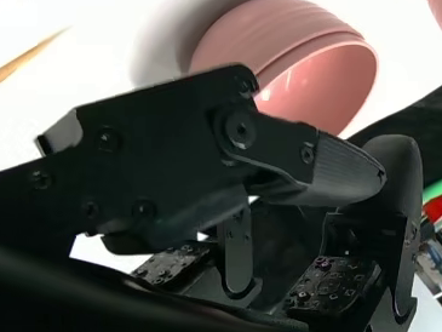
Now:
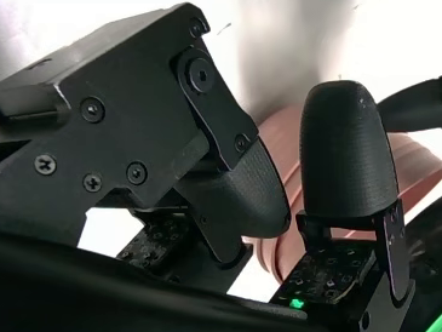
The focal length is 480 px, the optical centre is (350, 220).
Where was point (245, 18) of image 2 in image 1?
out of view
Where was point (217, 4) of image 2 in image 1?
out of view
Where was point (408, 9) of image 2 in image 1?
out of view
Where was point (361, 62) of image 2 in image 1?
out of view
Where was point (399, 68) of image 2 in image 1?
out of view
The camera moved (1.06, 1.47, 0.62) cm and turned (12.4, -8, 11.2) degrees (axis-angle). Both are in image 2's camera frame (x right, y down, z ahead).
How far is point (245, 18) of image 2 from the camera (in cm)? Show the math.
Match in image 1: out of view, so can't triangulate
Estimated depth: about 26.6 cm
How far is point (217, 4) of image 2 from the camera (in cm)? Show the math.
Match in image 1: out of view, so can't triangulate
Estimated depth: about 24.7 cm
